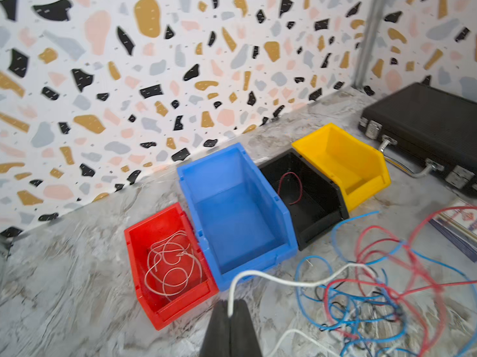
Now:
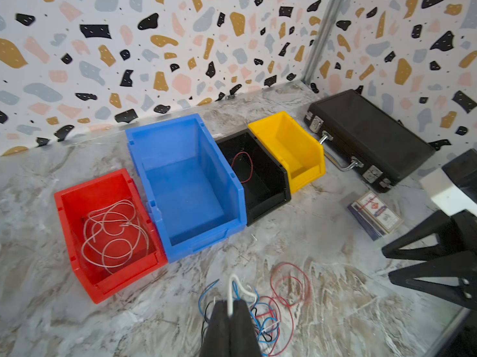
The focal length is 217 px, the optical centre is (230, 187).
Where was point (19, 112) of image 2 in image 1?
[102, 166]
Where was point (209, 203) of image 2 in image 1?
[257, 228]
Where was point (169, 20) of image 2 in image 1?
[209, 66]
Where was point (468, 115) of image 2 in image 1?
out of view
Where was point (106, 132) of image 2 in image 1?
[165, 171]
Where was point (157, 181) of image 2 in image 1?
[206, 211]
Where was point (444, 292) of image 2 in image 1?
out of view
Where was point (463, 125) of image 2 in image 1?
out of view
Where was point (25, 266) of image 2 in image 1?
[106, 293]
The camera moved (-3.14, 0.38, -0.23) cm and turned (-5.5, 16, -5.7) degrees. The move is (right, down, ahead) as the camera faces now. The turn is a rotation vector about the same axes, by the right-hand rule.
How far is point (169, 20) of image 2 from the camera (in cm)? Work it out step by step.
In image 1: (209, 66)
Lens distortion: small, but non-square pixels can throw off triangulation
Depth ≈ 48.2 cm
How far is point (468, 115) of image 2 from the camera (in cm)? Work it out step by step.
In image 1: out of view, so can't triangulate
Depth ≈ 51.4 cm
